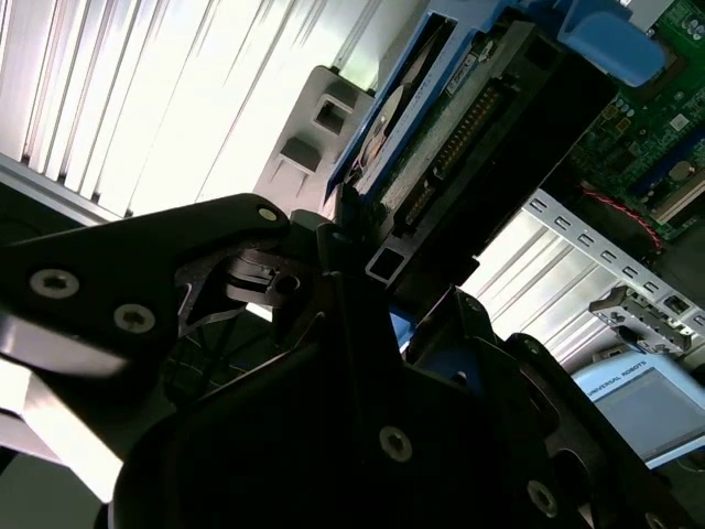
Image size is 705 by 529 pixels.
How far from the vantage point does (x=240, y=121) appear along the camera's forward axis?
1.419 feet

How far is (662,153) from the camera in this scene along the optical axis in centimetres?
40.7

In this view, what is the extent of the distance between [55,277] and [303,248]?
0.060 meters

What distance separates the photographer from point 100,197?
48.9 centimetres

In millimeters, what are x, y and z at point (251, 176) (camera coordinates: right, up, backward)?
(-106, 91, -464)

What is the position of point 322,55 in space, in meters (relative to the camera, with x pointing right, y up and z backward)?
(-0.026, 0.188, -0.396)

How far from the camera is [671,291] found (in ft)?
1.007

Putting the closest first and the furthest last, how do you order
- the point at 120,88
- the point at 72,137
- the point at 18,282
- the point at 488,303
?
the point at 18,282 < the point at 120,88 < the point at 72,137 < the point at 488,303

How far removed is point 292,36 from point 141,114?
0.173 metres

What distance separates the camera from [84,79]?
420 millimetres

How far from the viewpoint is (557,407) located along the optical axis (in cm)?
10.6

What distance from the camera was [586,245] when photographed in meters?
0.290

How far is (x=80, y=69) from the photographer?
415 millimetres

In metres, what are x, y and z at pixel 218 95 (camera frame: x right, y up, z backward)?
(-0.128, 0.162, -0.420)

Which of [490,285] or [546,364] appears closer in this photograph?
[546,364]

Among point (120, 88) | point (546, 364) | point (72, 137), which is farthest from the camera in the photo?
point (72, 137)

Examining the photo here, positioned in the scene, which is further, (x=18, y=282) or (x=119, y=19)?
(x=119, y=19)

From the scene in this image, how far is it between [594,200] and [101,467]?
1.018 ft

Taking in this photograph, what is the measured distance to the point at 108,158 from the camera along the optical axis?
0.462 metres

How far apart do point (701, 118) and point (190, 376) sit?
5.793ft

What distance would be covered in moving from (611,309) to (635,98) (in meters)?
0.188

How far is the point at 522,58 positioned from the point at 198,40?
1.240 feet

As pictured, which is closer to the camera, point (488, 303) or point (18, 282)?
point (18, 282)
